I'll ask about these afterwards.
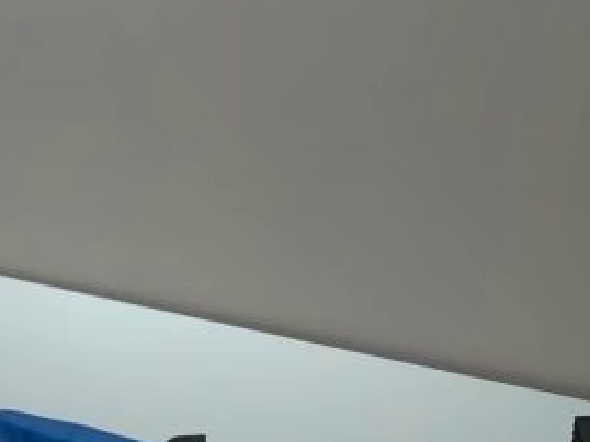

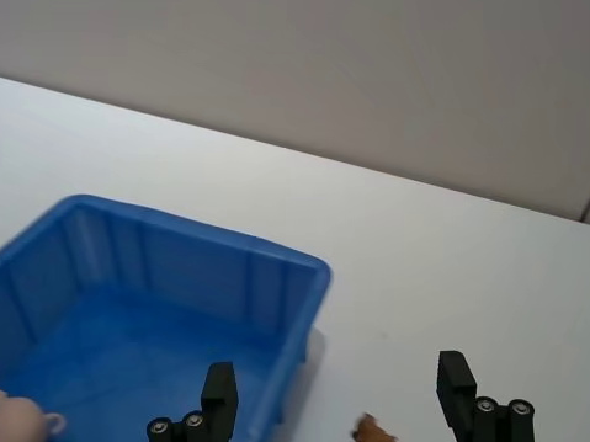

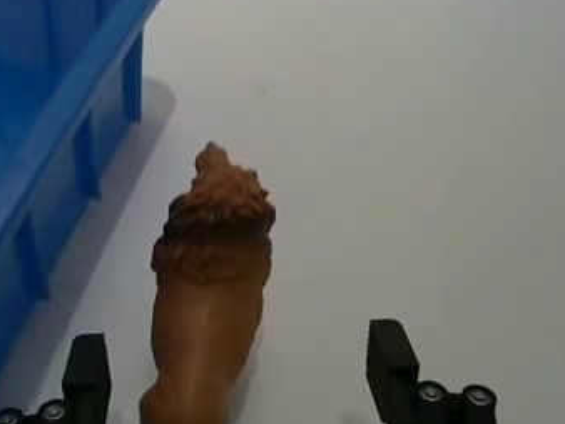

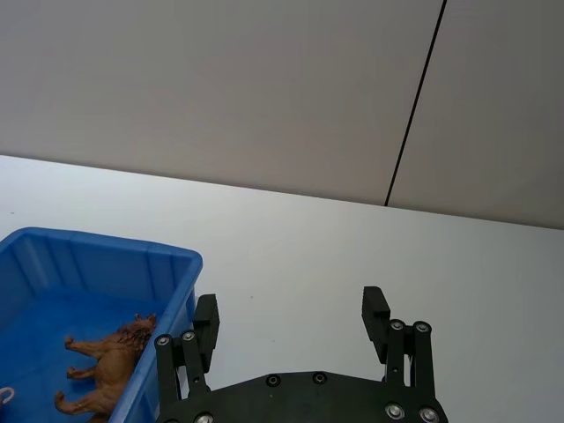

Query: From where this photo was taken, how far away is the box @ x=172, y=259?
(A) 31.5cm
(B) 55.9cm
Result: A
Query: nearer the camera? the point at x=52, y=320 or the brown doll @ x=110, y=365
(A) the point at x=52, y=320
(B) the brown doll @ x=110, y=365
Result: B
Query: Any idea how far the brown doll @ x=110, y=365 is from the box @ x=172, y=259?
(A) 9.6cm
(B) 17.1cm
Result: A
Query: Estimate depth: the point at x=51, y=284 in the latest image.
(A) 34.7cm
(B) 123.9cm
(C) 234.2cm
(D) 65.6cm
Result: A
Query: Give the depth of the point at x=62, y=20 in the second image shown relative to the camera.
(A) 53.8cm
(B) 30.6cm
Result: A
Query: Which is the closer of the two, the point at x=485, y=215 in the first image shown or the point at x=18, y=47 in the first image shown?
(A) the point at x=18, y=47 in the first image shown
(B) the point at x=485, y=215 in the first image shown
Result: B
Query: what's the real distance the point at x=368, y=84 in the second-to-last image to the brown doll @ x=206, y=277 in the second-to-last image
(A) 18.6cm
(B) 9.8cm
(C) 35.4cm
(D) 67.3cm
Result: A
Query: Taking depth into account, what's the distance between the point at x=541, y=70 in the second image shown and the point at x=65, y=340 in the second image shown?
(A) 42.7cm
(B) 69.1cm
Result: A
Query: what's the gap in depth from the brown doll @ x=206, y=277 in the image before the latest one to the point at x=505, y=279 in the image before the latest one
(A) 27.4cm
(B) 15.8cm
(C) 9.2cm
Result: C
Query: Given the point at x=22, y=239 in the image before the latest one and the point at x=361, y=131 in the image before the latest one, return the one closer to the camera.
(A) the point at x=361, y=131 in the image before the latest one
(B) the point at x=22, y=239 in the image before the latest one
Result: B
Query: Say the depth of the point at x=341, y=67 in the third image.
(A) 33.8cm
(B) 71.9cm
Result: A
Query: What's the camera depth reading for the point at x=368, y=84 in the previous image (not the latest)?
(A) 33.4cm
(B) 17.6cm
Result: A
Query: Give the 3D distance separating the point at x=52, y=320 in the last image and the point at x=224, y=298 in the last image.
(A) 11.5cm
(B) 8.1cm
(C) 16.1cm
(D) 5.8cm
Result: C
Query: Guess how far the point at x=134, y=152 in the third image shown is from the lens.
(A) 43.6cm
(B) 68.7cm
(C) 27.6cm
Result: C
